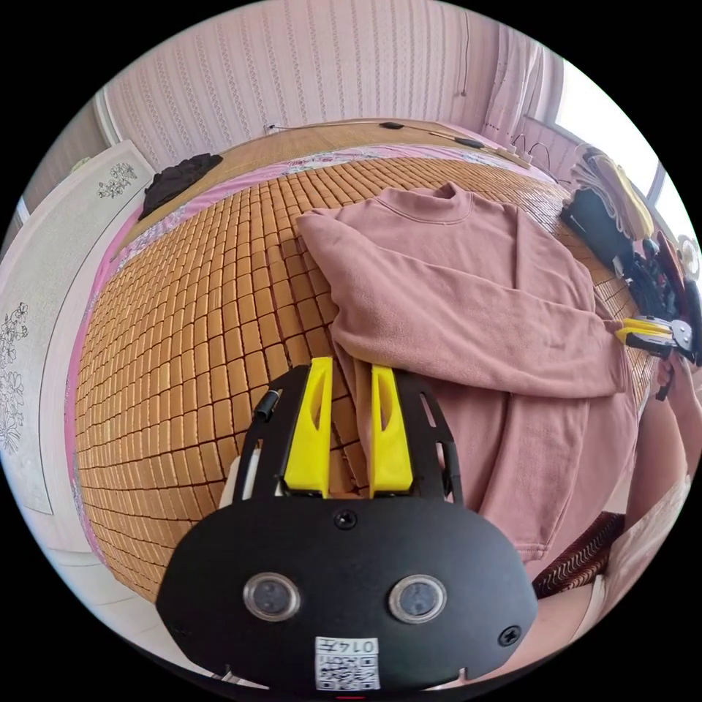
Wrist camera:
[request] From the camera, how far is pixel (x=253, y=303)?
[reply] 24.5cm
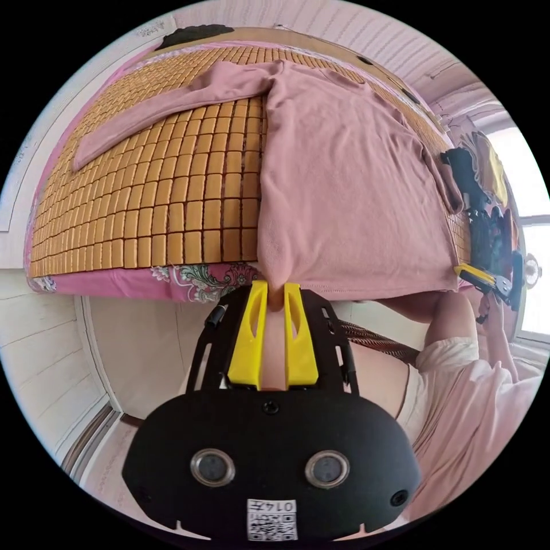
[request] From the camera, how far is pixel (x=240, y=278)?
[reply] 21.6cm
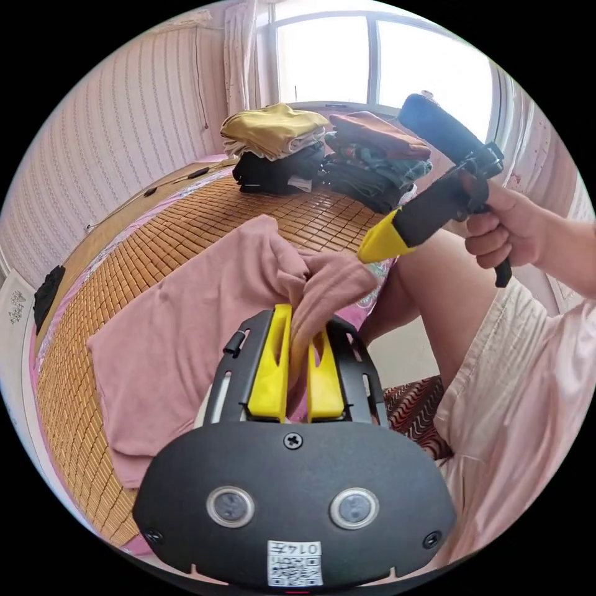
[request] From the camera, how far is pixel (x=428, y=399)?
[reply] 29.8cm
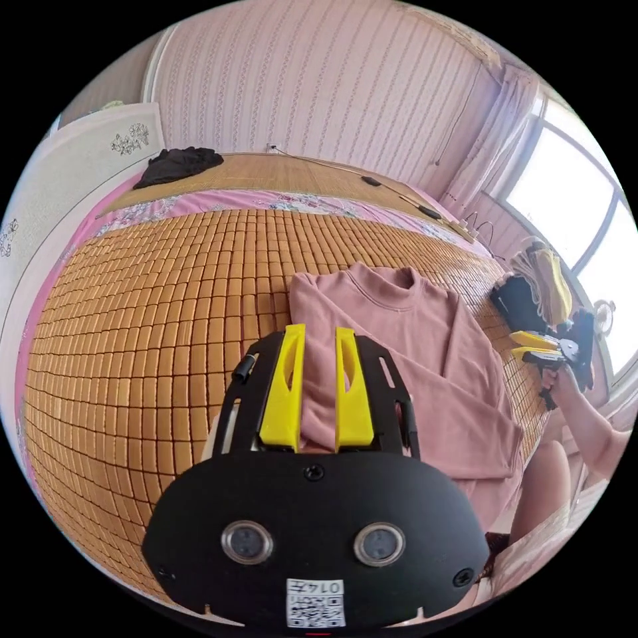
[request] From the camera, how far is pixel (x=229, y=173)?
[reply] 64.9cm
